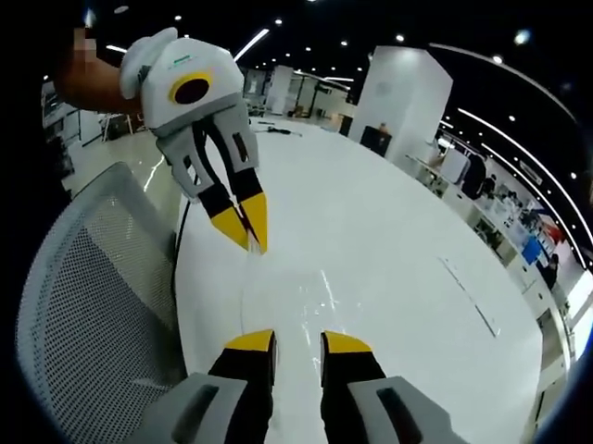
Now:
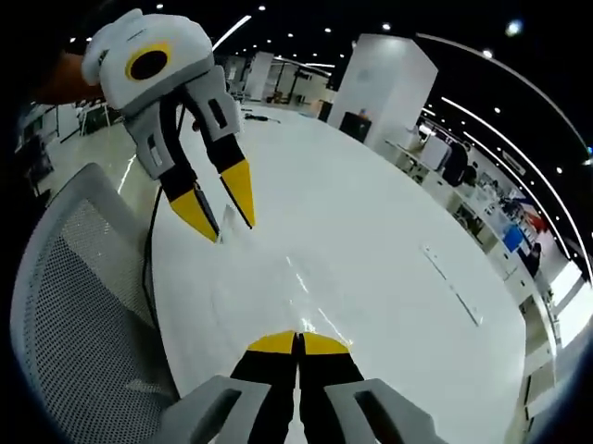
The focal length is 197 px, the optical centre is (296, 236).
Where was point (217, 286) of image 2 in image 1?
[240, 290]
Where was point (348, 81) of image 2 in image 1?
[367, 95]
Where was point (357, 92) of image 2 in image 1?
[376, 106]
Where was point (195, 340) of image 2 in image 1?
[215, 341]
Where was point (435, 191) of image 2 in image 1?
[454, 205]
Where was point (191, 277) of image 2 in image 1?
[215, 280]
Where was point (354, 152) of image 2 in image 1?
[374, 166]
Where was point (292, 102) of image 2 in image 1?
[313, 116]
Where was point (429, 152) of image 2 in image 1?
[448, 165]
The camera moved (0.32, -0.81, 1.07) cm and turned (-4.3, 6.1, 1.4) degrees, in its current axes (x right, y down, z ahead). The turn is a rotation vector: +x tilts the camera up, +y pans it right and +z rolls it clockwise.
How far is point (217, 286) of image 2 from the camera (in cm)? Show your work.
Same point in image 1: (240, 290)
Lens distortion: too large to triangulate
Depth by eye ≈ 23.9 cm
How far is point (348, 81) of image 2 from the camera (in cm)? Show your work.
Same point in image 1: (367, 95)
Lens distortion: too large to triangulate
Depth by eye ≈ 245.2 cm
